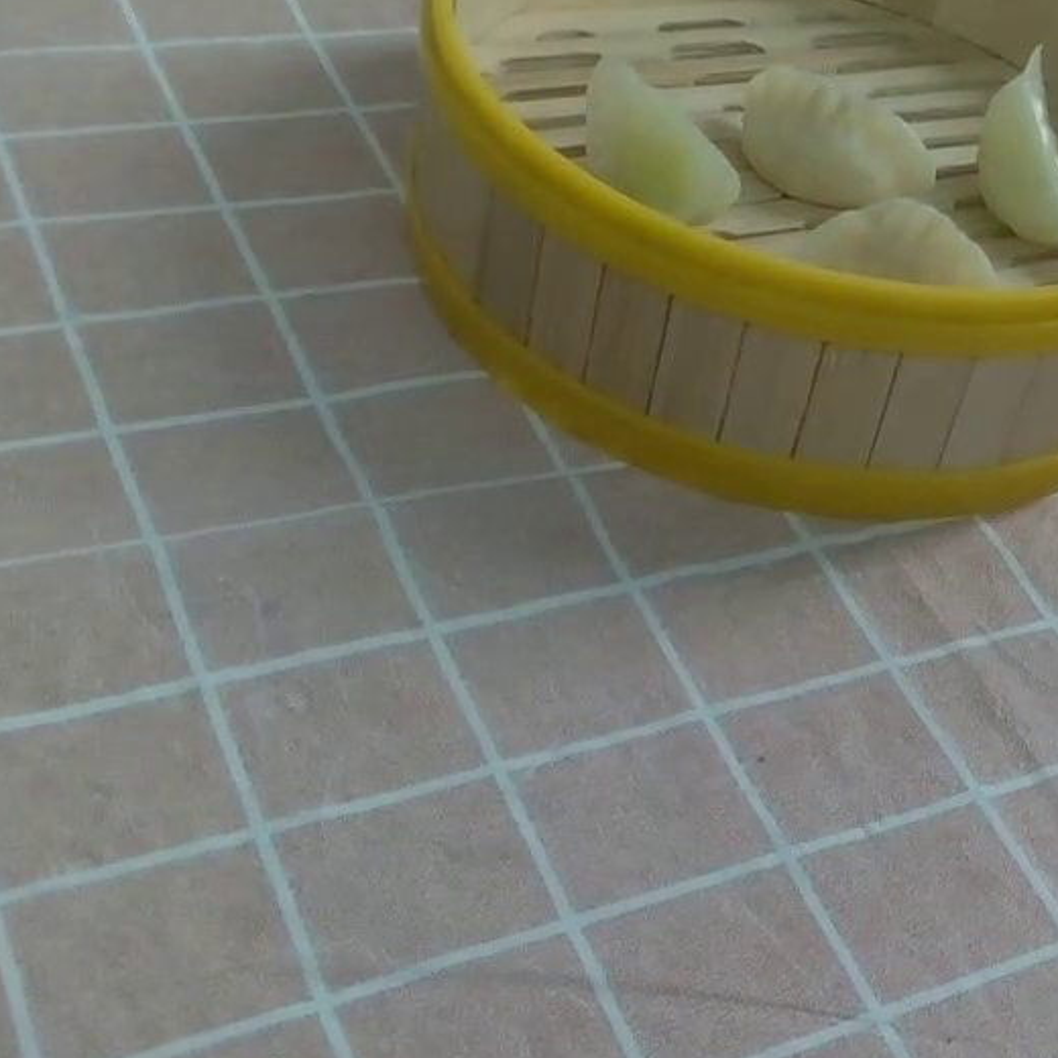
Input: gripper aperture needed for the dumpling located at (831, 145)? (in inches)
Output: 1.2 in
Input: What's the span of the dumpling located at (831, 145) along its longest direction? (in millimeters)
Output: 54 mm
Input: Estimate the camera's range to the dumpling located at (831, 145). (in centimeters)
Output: 48.8 cm
